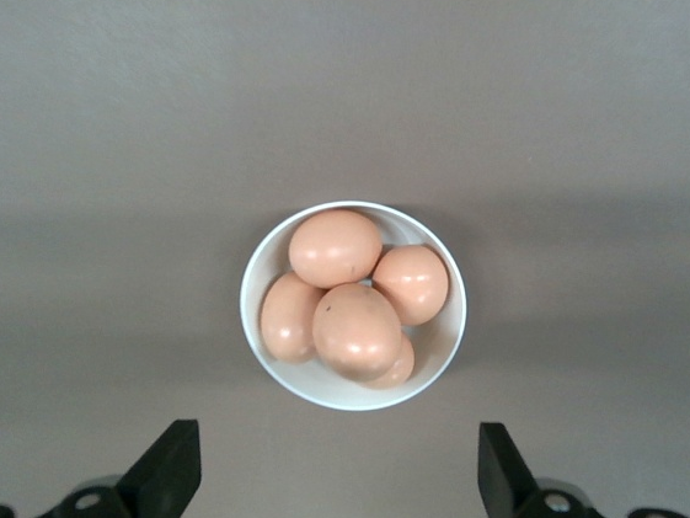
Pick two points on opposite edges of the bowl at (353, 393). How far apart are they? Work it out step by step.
True size: about 12.0 cm
Opposite edges: (251, 254), (454, 356)
Size in pixels = sqrt((454 - 251)^2 + (356 - 254)^2) = 227 px
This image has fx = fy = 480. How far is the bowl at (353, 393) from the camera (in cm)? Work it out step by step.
Depth = focal length * true size / size in pixels = 480 * 12.0 / 227 = 25.4 cm
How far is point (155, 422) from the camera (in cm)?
32.9
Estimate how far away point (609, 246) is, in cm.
28.4
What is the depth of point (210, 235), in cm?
28.8
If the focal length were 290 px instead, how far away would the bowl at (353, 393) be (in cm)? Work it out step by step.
Depth = focal length * true size / size in pixels = 290 * 12.0 / 227 = 15.3 cm
